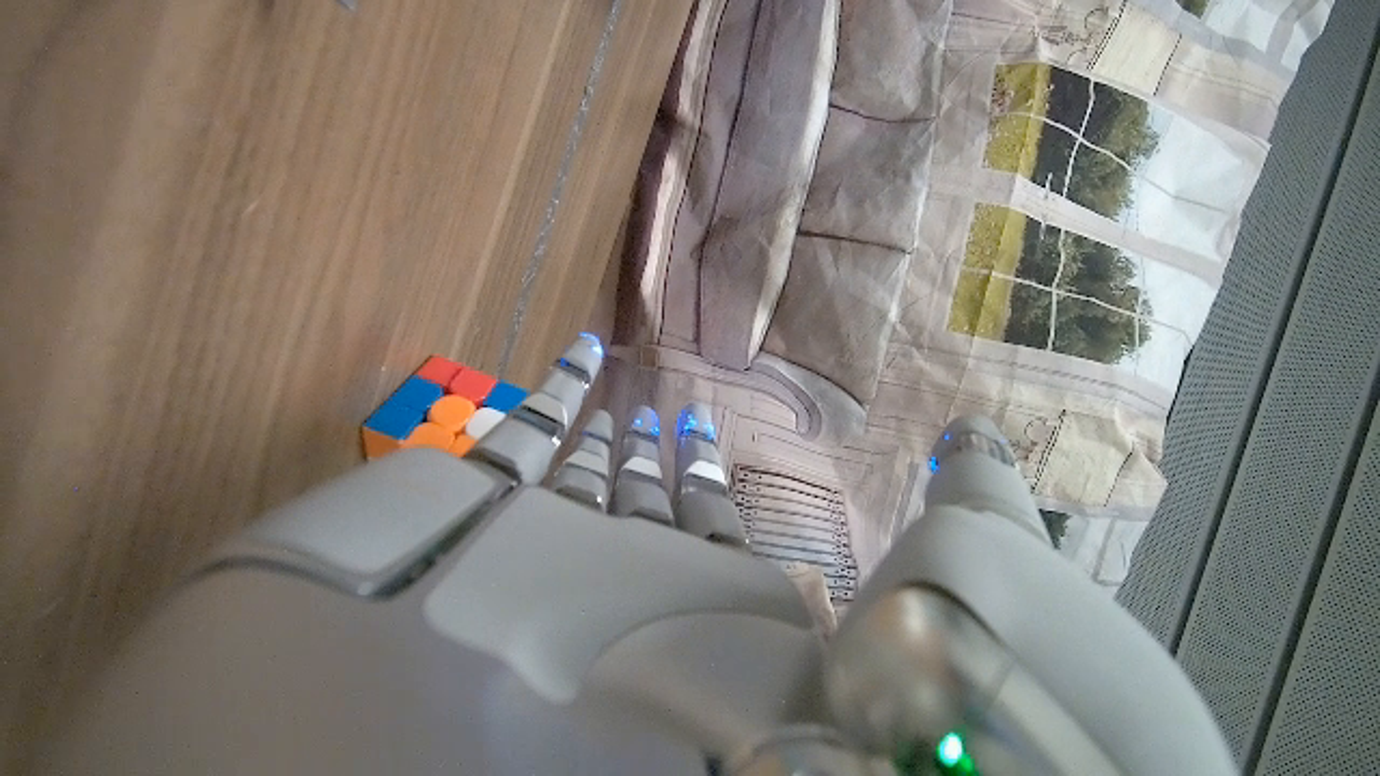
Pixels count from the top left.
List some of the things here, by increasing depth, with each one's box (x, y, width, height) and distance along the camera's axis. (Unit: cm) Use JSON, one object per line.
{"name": "rubik's cube", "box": [360, 356, 166, 103], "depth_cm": 23.1}
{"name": "grey perforated panel", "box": [731, 463, 127, 141], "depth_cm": 59.3}

